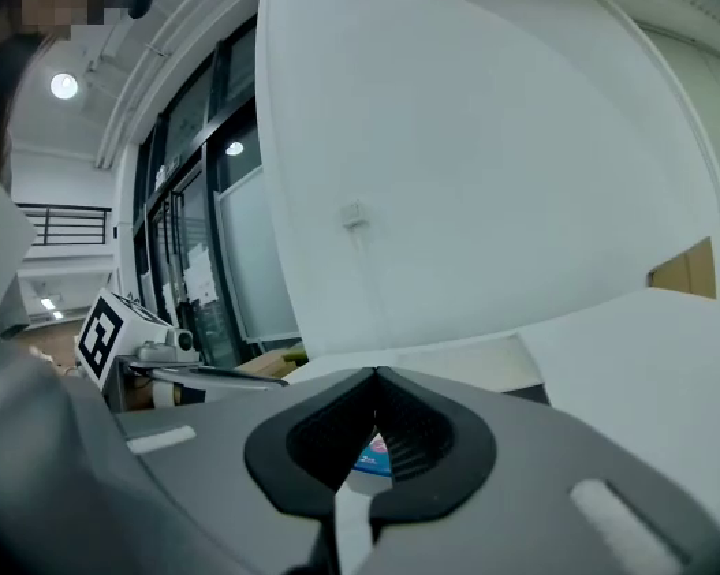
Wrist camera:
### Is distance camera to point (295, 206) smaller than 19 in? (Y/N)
N.

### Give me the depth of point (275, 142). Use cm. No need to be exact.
Depth: 83 cm.

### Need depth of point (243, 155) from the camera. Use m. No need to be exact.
The depth is 1.39 m.

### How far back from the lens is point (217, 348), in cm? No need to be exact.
I'd say 166 cm.

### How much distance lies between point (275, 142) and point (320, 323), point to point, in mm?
About 877 mm, straight-line.

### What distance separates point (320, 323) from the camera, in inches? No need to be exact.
Looks like 34 in.

